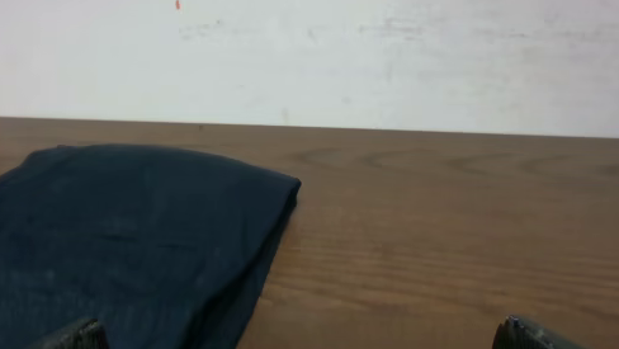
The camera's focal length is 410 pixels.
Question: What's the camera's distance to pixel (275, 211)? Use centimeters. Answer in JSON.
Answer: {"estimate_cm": 35.7}

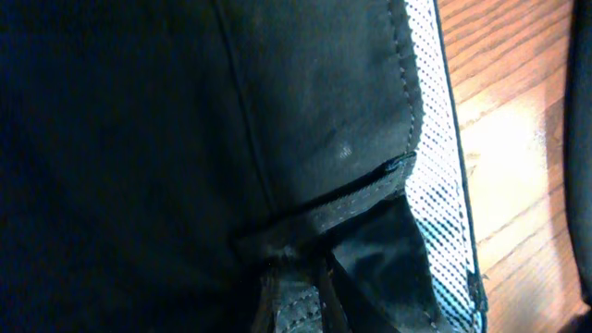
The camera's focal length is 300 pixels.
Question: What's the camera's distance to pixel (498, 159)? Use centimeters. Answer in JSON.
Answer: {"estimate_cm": 14.8}

